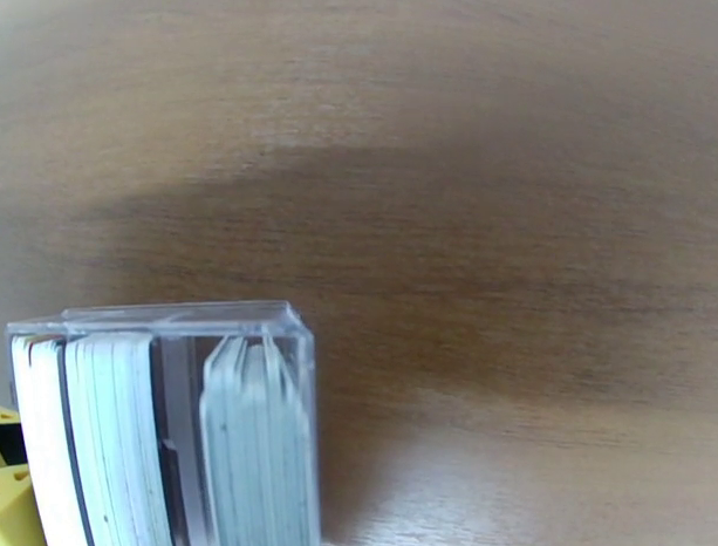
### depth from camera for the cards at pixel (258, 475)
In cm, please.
Around 6.7 cm

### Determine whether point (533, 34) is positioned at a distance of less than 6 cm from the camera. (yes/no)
No

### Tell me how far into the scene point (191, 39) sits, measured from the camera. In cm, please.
Around 15.5 cm

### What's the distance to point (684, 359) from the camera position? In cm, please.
Around 12.6 cm

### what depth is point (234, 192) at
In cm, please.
Around 15.1 cm

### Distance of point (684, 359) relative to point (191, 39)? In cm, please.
Around 19.8 cm

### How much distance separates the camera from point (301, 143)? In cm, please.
Around 14.7 cm

